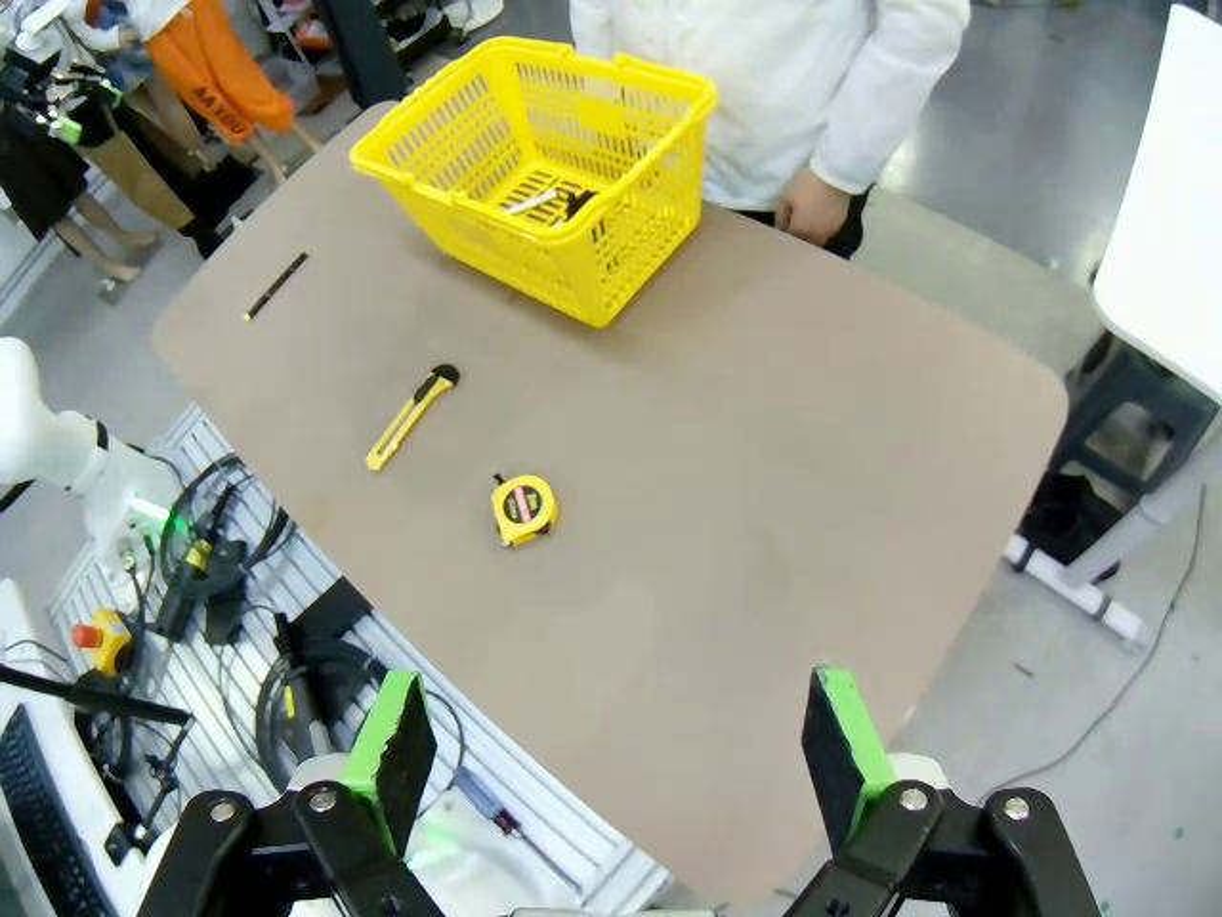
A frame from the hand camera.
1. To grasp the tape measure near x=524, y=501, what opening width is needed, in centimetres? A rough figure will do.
6
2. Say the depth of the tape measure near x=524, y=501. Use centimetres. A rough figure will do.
65
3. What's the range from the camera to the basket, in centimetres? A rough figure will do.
87
